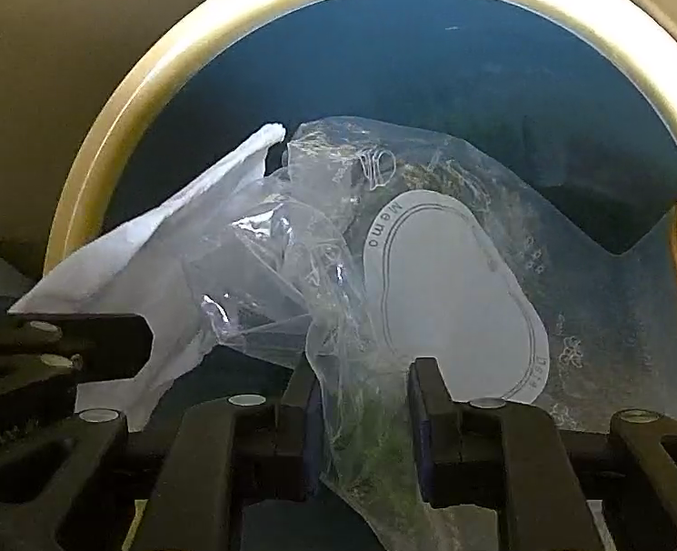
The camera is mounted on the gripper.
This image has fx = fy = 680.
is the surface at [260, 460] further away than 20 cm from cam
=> no
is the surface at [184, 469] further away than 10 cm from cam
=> no
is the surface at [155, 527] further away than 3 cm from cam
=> yes
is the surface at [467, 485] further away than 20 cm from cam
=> no
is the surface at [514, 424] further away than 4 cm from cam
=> yes
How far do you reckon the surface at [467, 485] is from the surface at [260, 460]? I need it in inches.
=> 1.2 in or so.
